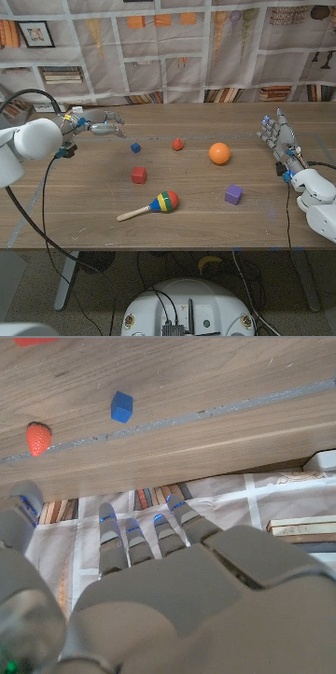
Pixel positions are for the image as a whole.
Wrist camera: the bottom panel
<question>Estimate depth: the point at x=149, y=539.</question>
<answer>565 millimeters.</answer>
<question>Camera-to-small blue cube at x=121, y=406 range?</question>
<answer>287 millimeters.</answer>
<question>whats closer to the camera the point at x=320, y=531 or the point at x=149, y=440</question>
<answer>The point at x=149, y=440.</answer>
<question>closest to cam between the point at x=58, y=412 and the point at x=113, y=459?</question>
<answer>The point at x=58, y=412.</answer>
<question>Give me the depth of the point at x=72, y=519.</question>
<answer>645 millimeters.</answer>
